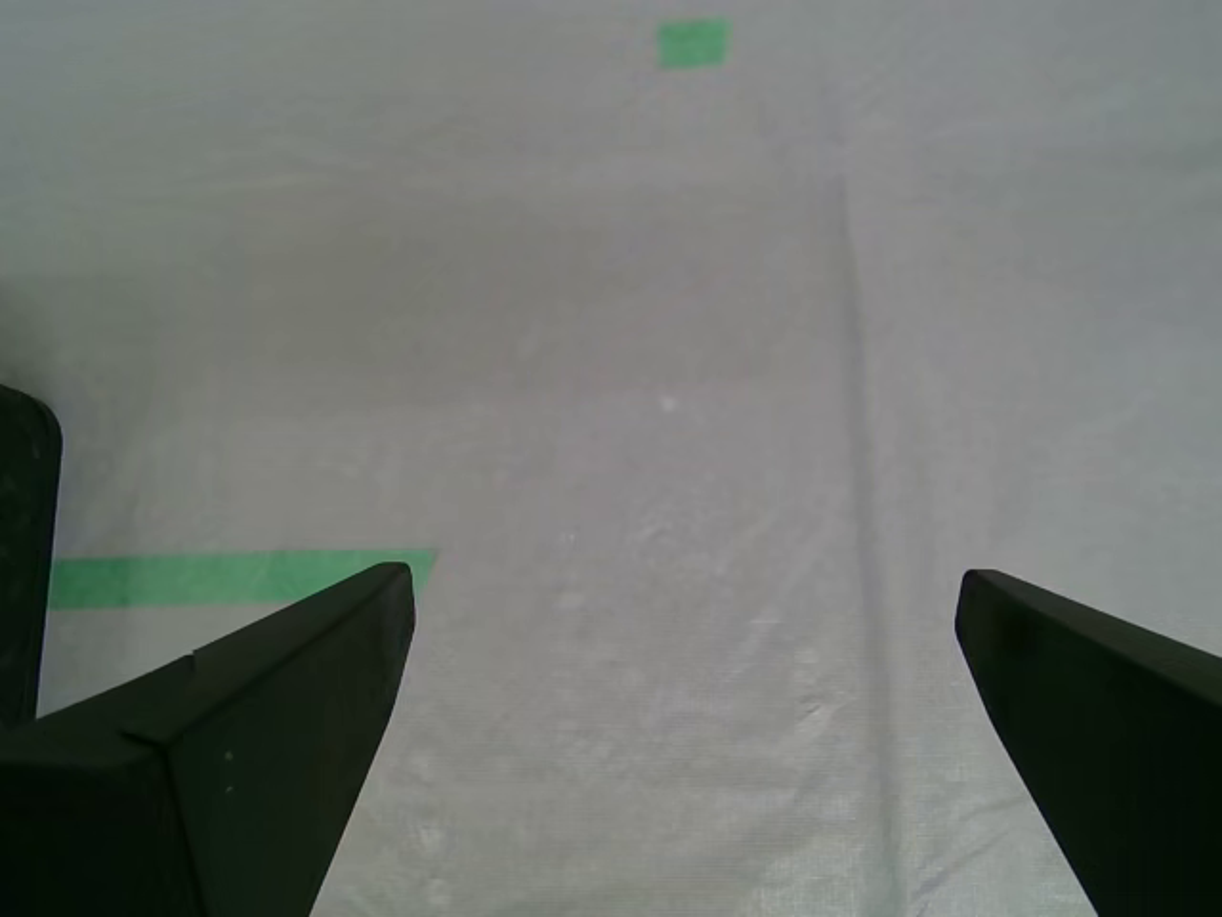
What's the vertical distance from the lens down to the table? 27.5 centimeters
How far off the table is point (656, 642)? 0.0 centimeters
